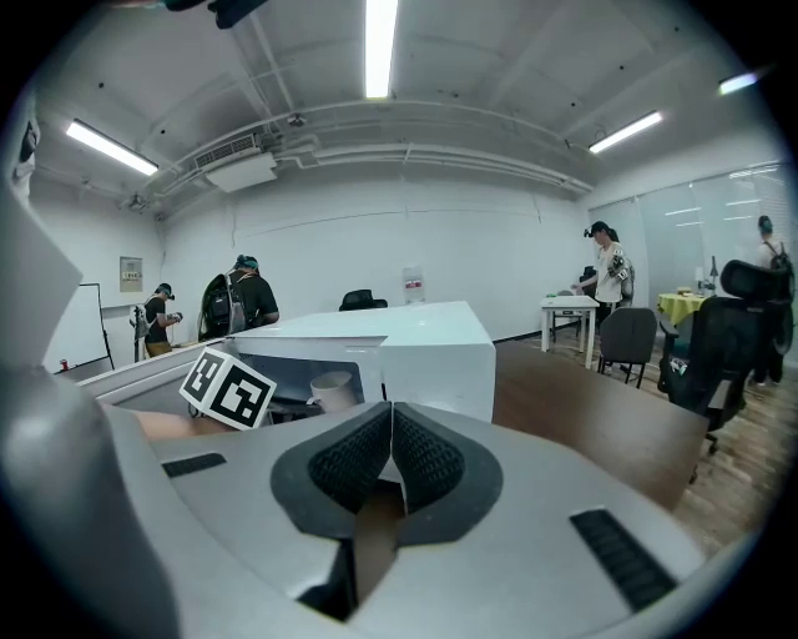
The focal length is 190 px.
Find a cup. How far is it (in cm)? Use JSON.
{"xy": [332, 391], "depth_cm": 30.8}
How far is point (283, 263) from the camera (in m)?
2.328
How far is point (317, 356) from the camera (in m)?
0.226
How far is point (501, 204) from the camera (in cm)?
257.5
